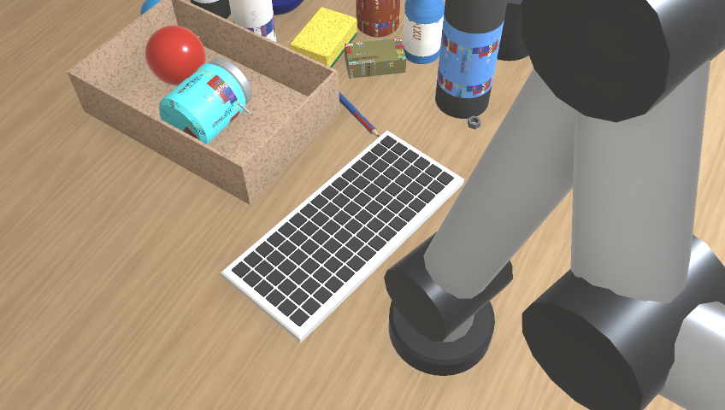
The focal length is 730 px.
The 3D distance between the keyboard near <341, 234> and the box near <374, 58> comes to 30.4 centimeters.
Between the pen near <358, 115> and the jar near <207, 100>, the distance is 20.8 centimeters.
Along the camera's viewing axis, the pen near <358, 115> is 101.3 centimeters out.
The camera sees the jar near <207, 100> at a depth of 93.9 centimeters.
Looking at the box near <374, 58> and the keyboard near <341, 234>, what sits nearer the lens is the keyboard.
Measured from the camera, the spot at pixel <159, 325> is 82.9 centimeters away.
As the crow flies, the spot at pixel <118, 80> to the spot at pixel <592, 401> is 83.6 centimeters.
